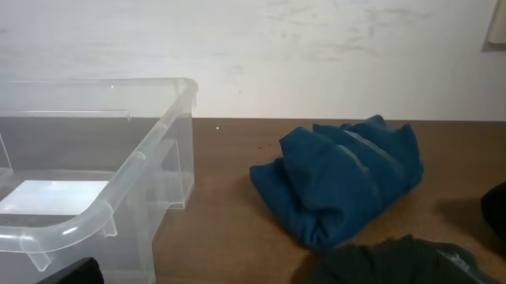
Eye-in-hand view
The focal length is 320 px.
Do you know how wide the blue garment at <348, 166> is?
approximately 11.3 cm
